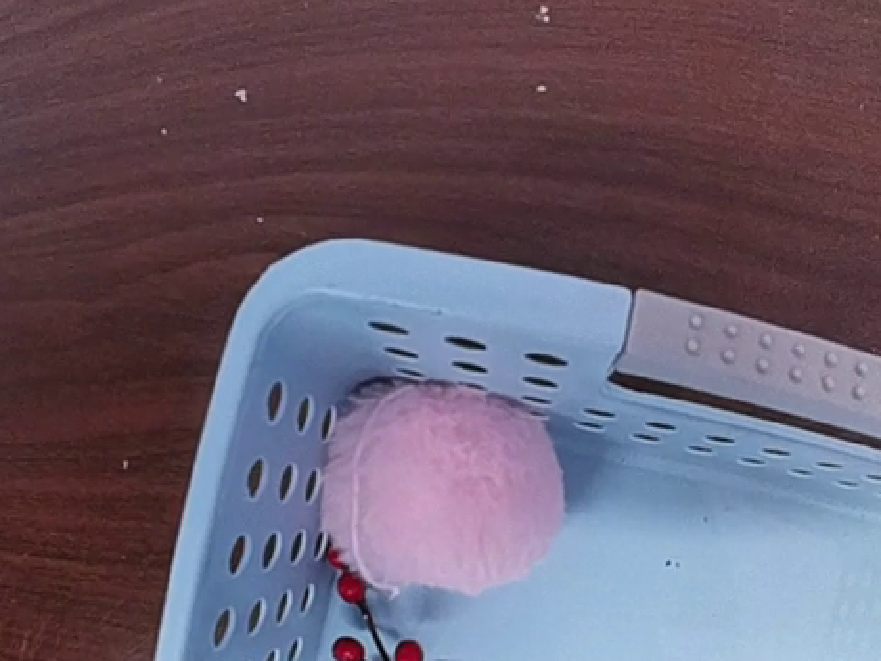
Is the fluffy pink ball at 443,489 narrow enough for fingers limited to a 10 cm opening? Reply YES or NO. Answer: YES
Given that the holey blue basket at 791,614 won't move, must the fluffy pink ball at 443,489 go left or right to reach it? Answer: right
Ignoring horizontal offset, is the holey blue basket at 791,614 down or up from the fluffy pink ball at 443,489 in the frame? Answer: down
